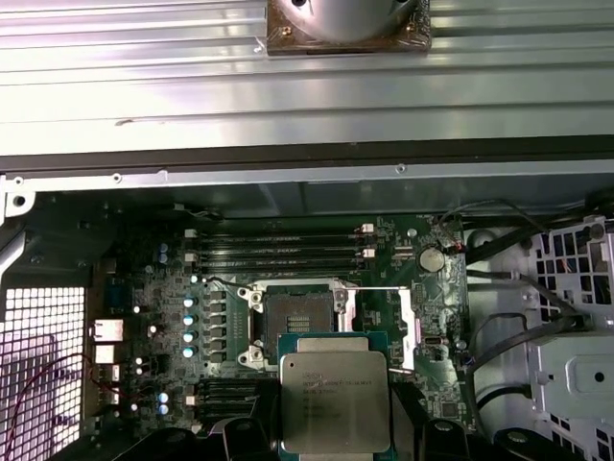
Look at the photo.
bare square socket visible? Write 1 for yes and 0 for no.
1

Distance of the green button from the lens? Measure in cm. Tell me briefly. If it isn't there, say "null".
null

